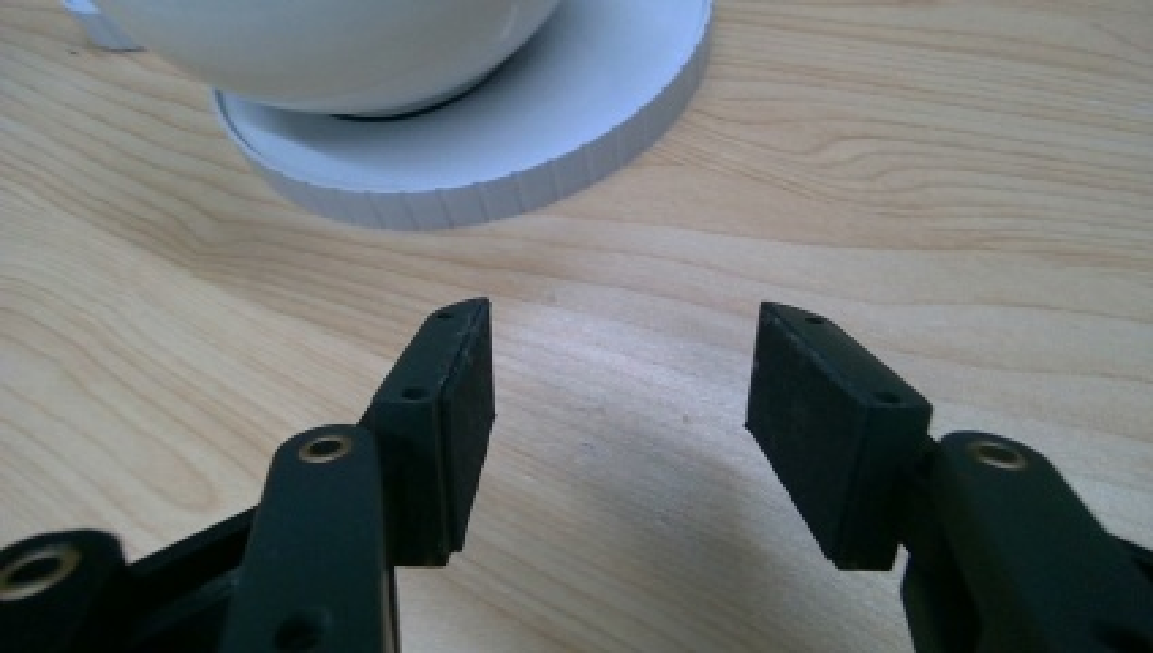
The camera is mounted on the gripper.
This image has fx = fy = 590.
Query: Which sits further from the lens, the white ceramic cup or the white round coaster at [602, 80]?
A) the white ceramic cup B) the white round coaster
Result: B
